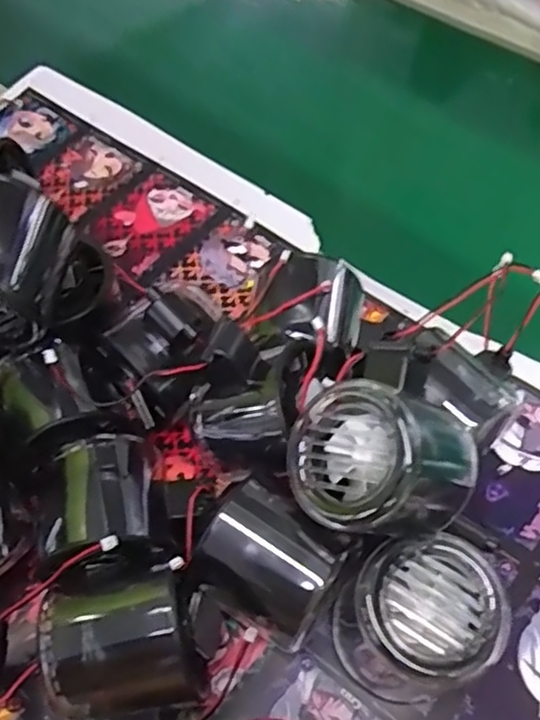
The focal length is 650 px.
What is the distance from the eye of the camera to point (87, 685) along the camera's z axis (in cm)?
23.3

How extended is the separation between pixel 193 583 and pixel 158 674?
0.04 m

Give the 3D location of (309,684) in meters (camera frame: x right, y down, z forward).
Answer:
(0.017, 0.139, 0.265)

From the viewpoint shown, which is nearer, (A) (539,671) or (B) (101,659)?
(B) (101,659)

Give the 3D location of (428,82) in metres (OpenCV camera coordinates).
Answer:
(0.168, -0.290, 0.729)

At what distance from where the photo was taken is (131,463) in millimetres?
287

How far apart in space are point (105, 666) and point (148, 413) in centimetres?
11.9

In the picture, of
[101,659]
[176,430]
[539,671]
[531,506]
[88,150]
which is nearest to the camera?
[101,659]

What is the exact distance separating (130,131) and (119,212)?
0.07 metres

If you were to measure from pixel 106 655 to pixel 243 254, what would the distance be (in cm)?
25.3

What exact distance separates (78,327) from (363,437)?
15.6 centimetres

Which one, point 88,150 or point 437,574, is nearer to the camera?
point 437,574

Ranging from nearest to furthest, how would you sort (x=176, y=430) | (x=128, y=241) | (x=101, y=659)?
(x=101, y=659)
(x=176, y=430)
(x=128, y=241)

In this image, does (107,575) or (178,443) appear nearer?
(107,575)

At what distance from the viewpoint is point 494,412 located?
0.28 metres

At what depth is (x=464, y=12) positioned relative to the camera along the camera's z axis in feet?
1.92

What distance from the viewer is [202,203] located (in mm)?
432

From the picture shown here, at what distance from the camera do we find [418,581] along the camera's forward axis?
9.57 inches

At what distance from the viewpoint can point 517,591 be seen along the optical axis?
0.931 feet

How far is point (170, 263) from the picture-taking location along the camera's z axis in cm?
40.4

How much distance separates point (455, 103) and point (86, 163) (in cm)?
45.1

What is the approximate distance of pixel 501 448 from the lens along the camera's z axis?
1.070 ft

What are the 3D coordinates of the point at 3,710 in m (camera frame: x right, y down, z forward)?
(-0.113, 0.149, 0.261)
